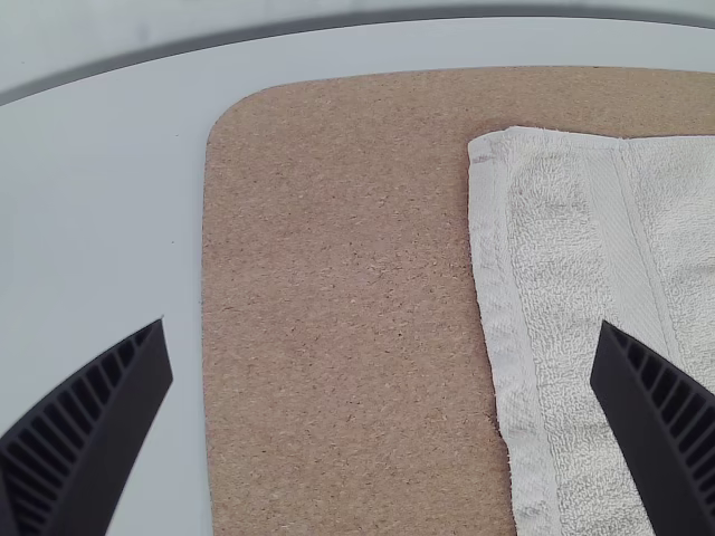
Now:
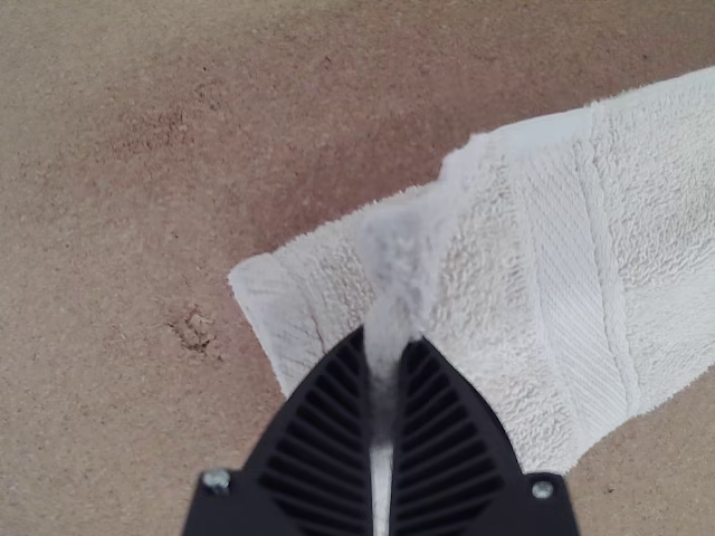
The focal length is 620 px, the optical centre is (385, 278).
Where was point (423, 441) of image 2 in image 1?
out of view
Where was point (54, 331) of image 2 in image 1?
[375, 401]
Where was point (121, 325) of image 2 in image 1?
[444, 408]
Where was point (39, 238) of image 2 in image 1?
[370, 321]
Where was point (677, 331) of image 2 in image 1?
out of view
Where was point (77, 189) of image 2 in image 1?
[413, 289]
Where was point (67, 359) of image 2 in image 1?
[385, 426]
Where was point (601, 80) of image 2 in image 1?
out of view
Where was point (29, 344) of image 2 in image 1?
[345, 407]
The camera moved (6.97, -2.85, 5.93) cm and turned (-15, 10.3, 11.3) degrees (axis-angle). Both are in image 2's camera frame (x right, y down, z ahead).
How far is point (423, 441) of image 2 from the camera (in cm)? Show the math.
In image 1: out of view, so can't triangulate
Depth ≈ 9.5 cm
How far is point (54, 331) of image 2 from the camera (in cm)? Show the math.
In image 1: (375, 401)
Lens distortion: too large to triangulate
Depth ≈ 18.2 cm
